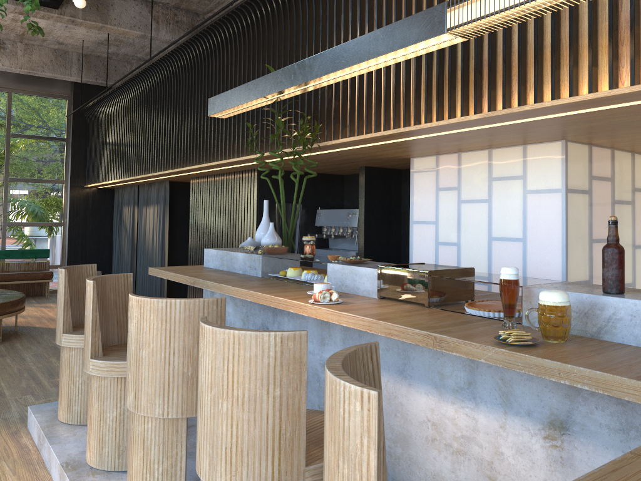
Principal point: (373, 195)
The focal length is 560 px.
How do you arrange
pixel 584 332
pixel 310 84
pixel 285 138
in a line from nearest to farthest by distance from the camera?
pixel 584 332 < pixel 310 84 < pixel 285 138

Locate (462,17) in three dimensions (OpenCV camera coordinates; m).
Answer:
(0.40, -0.79, 2.47)

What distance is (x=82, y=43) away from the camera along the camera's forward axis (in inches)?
371

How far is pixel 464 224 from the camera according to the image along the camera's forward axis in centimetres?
457

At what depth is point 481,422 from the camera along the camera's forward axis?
230cm

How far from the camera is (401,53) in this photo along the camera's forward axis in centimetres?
286

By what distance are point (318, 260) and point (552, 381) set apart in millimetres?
1645

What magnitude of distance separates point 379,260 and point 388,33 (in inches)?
138

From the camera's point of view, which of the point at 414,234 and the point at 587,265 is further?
the point at 414,234

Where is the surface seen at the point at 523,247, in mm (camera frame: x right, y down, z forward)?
(1107, 378, 4114)

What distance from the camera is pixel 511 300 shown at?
6.79 ft

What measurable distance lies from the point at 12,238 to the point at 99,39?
402 cm

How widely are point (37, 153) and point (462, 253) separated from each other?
9.30m

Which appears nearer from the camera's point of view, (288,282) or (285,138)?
(288,282)

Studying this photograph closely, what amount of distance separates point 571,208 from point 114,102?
7.97 metres

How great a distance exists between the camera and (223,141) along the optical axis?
5839 mm

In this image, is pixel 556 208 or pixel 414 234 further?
pixel 414 234

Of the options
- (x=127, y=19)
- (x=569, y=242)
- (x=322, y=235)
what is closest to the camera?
(x=569, y=242)

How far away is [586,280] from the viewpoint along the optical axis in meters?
4.00

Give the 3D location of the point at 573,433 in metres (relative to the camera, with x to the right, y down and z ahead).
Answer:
(0.71, 0.85, 1.98)

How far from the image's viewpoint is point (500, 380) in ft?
7.33

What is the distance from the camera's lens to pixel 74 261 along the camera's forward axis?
10.6 m

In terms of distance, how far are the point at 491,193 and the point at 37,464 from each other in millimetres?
3479
